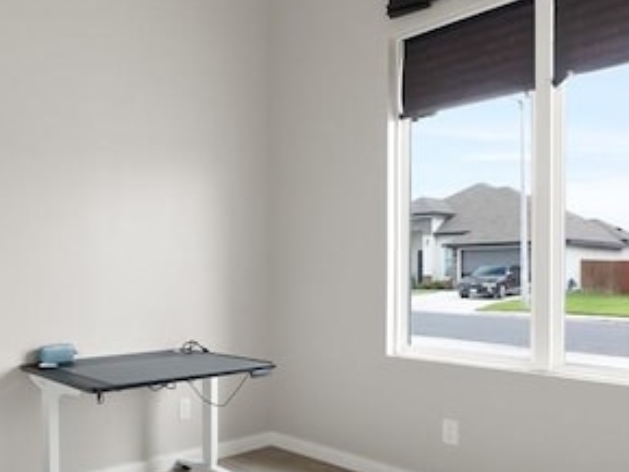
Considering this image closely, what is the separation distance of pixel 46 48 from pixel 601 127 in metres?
2.48

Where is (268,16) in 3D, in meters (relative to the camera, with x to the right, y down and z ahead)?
(-0.32, -1.37, 4.13)

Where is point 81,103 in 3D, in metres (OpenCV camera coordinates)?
(-1.16, -0.67, 3.04)

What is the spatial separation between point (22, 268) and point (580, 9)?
105 inches

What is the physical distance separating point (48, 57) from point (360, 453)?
2628 mm

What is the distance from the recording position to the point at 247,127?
12.9ft

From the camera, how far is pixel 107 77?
3162 millimetres

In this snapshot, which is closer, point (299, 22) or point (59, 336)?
point (59, 336)

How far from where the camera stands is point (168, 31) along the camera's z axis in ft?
11.5

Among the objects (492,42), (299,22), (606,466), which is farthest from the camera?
(299,22)

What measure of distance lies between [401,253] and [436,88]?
0.86 m

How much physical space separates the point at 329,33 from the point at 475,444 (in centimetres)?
232

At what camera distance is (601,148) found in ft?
10.0

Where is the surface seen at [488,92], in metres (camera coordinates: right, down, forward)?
(0.77, -0.67, 3.33)

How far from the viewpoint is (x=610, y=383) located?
9.33 ft

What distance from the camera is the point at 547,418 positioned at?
297 cm

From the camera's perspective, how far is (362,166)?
143 inches

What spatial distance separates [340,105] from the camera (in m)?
3.74

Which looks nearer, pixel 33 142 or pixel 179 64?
pixel 33 142

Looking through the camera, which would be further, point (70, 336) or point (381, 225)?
point (381, 225)

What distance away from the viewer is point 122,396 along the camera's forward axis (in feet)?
10.4

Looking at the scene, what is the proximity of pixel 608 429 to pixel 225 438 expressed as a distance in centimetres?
193

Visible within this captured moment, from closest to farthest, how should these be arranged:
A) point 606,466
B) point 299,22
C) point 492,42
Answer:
point 606,466 < point 492,42 < point 299,22
